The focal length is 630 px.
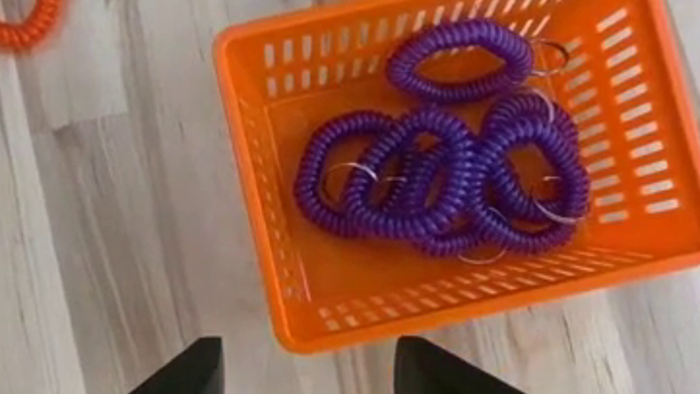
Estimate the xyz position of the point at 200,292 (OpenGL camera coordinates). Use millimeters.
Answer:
(-64, -40, -259)

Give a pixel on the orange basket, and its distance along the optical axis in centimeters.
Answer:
(656, 195), 24.7 centimeters

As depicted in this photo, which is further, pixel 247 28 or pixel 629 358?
pixel 629 358

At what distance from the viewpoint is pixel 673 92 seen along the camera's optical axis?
0.23 meters

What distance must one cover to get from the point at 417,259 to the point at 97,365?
0.467 ft

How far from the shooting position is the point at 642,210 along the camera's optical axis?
253mm

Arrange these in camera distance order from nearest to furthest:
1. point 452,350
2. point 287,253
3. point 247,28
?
point 247,28
point 287,253
point 452,350

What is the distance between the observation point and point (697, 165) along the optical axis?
9.04 inches

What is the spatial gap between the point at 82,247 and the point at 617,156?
0.719 feet

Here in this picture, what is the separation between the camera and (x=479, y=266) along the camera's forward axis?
0.869ft

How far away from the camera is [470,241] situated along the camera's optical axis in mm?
259

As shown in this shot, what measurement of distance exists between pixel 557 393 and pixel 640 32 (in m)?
0.14

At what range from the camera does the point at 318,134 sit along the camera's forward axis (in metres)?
0.26

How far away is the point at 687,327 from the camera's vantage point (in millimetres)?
283

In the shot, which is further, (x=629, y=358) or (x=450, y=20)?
(x=629, y=358)

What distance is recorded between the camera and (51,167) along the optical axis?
258 mm

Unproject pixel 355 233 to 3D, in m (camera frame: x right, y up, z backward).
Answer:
(0.001, -0.015, -0.257)

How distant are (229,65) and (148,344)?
0.398 feet
